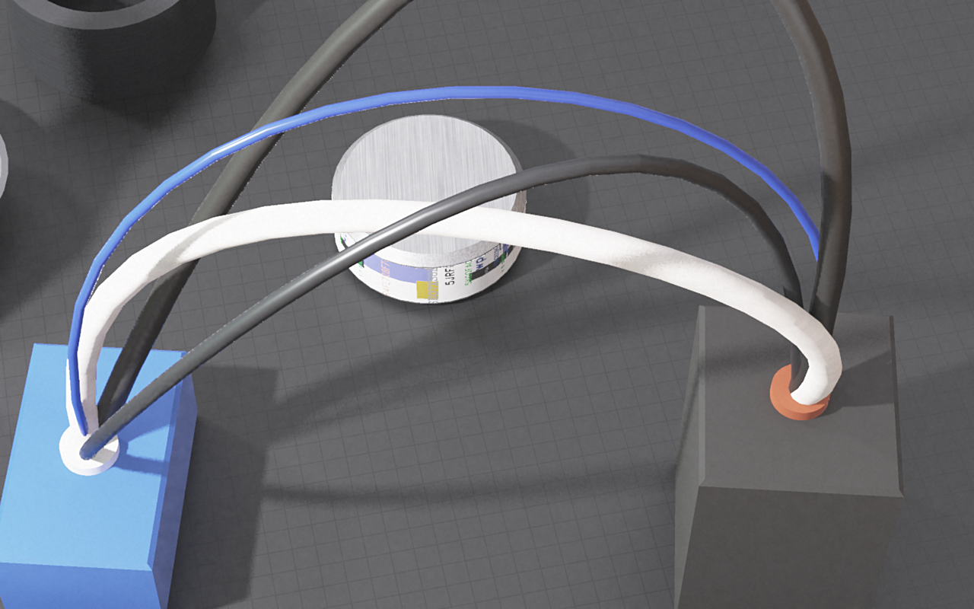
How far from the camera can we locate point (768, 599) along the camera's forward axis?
86.9 cm

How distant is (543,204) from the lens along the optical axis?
1.019 metres

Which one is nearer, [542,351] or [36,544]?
[36,544]

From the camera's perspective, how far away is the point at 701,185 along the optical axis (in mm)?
697

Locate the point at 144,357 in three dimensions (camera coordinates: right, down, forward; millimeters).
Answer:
(-130, 20, 853)

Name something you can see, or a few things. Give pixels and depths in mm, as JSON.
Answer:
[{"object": "can", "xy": [434, 175], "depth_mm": 983}]

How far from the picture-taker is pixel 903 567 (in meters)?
0.913

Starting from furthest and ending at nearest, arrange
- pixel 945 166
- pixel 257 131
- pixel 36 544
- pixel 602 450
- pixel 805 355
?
pixel 945 166
pixel 602 450
pixel 36 544
pixel 805 355
pixel 257 131

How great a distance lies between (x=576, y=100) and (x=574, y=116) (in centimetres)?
32.9

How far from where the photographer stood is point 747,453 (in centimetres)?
80.9

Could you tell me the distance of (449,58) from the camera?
1.069 metres

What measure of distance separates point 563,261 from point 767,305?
0.836 feet

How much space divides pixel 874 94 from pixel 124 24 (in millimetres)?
350

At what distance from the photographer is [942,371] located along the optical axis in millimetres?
969

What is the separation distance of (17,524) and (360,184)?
0.218m

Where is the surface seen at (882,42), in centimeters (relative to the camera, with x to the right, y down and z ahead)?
(18.9, -12.6, 107.8)

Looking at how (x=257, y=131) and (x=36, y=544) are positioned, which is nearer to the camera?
(x=257, y=131)

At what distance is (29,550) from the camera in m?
0.858
